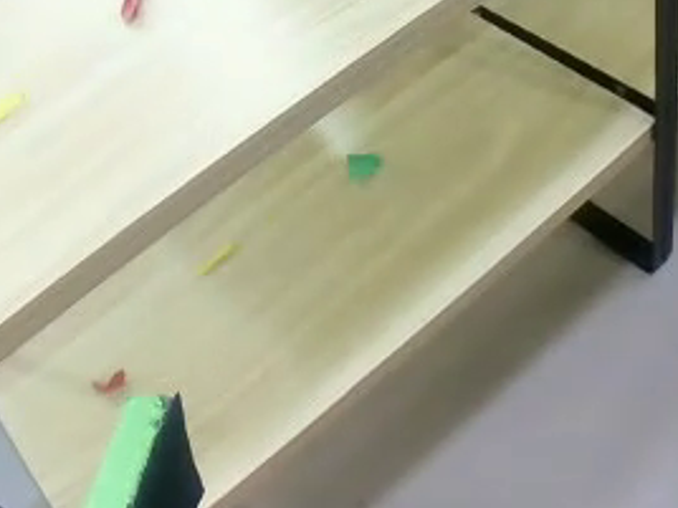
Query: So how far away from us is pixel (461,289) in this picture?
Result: Around 47.8 centimeters.
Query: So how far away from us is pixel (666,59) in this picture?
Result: Around 47.1 centimeters.
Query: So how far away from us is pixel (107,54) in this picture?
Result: Around 37.0 centimeters.
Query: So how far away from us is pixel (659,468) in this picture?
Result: Around 55.4 centimeters.
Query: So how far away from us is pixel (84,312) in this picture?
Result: Around 53.2 centimeters.
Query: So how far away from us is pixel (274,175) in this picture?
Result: Around 55.9 centimeters.
